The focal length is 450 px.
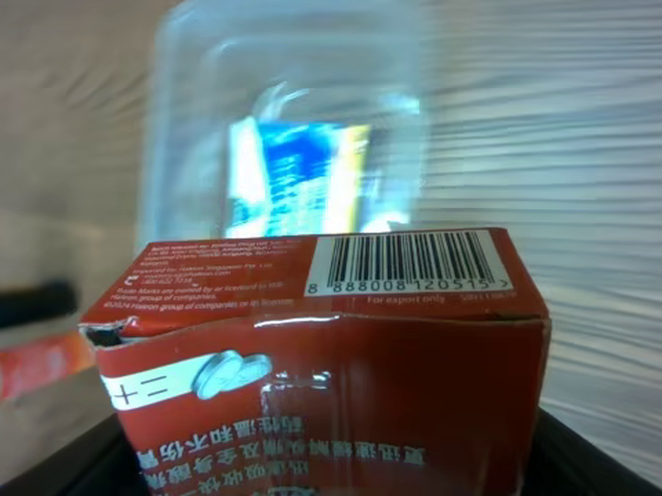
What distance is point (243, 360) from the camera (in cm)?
6.2

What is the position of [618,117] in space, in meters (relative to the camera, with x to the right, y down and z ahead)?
(0.161, -0.073, 0.250)

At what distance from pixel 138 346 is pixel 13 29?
17.81 inches

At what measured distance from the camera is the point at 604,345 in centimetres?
25.7

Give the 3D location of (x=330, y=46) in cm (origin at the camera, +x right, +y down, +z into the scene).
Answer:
(-0.1, -13.5, 29.7)

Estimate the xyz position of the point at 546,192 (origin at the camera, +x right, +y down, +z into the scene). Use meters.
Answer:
(0.127, -0.033, 0.263)

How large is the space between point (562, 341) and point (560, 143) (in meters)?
0.12

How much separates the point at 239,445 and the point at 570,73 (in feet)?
0.90

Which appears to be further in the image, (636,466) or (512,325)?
(636,466)

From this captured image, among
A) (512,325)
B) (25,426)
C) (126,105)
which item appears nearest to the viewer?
(512,325)

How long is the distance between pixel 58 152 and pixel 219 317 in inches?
15.16

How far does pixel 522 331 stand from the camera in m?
0.06

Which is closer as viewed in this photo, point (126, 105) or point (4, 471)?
point (126, 105)

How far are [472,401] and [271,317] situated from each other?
30mm

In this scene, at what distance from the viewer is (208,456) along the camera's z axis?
0.222ft

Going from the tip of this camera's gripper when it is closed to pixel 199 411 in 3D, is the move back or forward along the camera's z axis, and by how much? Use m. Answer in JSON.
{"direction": "back", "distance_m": 0.031}

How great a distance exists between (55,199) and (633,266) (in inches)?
16.65

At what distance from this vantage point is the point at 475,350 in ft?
0.19

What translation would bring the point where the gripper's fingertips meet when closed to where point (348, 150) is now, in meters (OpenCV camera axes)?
(0.011, -0.090, 0.163)

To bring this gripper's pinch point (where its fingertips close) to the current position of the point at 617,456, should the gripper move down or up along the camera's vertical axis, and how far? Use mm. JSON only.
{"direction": "down", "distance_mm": 86}

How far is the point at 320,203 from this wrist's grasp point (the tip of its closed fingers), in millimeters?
180

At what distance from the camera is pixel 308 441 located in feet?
0.22

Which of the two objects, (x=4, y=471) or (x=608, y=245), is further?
(x=4, y=471)

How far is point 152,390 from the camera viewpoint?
6.2 centimetres

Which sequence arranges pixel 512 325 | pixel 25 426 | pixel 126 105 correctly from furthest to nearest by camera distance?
pixel 25 426 → pixel 126 105 → pixel 512 325

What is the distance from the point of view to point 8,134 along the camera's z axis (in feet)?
1.26

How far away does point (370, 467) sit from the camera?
68 millimetres
